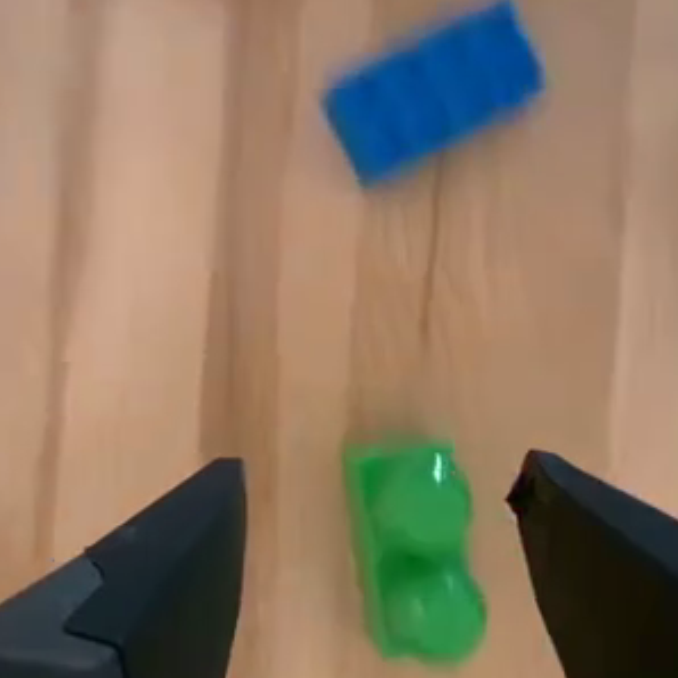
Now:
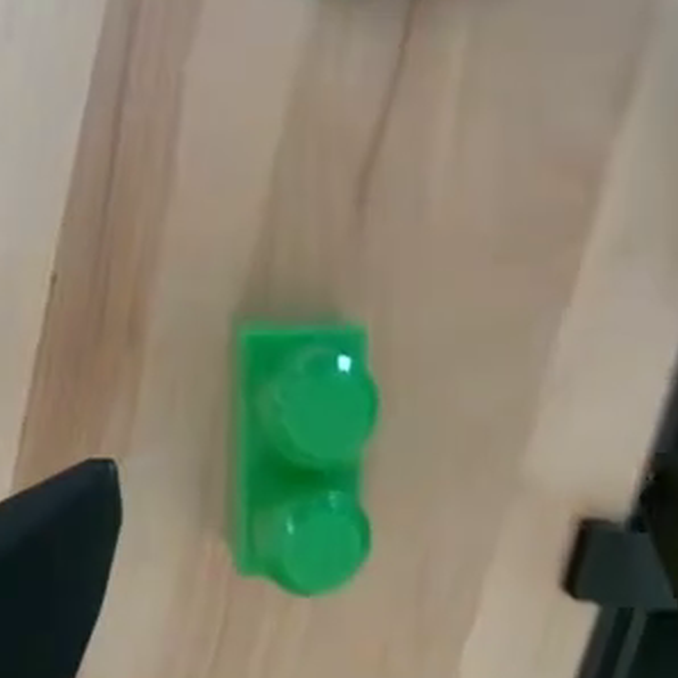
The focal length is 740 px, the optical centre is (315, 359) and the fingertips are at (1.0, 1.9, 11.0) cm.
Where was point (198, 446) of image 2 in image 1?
[331, 557]
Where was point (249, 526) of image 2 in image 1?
[384, 615]
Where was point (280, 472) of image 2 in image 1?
[402, 563]
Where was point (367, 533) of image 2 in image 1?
[482, 606]
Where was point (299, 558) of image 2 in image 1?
[430, 631]
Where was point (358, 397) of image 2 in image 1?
[454, 495]
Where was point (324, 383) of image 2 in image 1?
[424, 484]
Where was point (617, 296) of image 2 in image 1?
[654, 376]
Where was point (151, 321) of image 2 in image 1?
[278, 464]
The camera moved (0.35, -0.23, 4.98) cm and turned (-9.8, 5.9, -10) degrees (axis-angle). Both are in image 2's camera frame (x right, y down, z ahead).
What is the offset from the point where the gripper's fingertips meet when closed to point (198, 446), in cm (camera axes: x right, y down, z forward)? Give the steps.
In image 1: (331, 557)
Lens distortion: small
With the camera's turn undone = (331, 557) rotated by (9.8, -5.9, 10) degrees = (233, 420)
Disparity in x = 233 − 198 = 35 px
Pixels from centre = 233 − 315 = -82 px
Depth = (focal length × move right − pixels from centre × move ahead) / disparity = (740 × 0.35 − (-82) × 4.98) / 35 = (259 − (-408.36)) / 35 = 667.36 / 35 = 19.1 cm
Right of the camera = (x − centre x) × depth / focal length = (198 − 315) × 19.1 / 740 = -3.0 cm
Down from the camera = (y − centre y) × depth / focal length = (446 − 359) × 19.1 / 740 = 2.2 cm
From the fingertips = (right, down, depth) − fingertips = (-3.0, 2.2, 19.1) − (1.0, 1.9, 11.0) = (-4.0, 0.3, 8.1) cm
Would closing now pinch that exact spot? no
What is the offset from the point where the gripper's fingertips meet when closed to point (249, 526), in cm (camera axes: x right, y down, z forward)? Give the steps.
In image 1: (384, 615)
Lens distortion: small
With the camera's turn undone = (384, 615) rotated by (9.8, -5.9, 10) degrees = (274, 481)
Disparity in y = 481 − 526 = -45 px
Pixels from centre = 481 − 359 = 122 px
Depth = (focal length × move down − pixels from centre × move ahead) / disparity = (740 × (-0.23) − 122 × 4.98) / (-45) = (-170.2 − 607.56) / (-45) = -777.76 / (-45) = 17.3 cm
Right of the camera = (x − centre x) × depth / focal length = (249 − 315) × 17.3 / 740 = -1.5 cm
Down from the camera = (y − centre y) × depth / focal length = (526 − 359) × 17.3 / 740 = 3.9 cm
From the fingertips = (right, down, depth) − fingertips = (-1.5, 3.9, 17.3) − (1.0, 1.9, 11.0) = (-2.5, 2.0, 6.3) cm
Would closing now pinch that exact spot? no
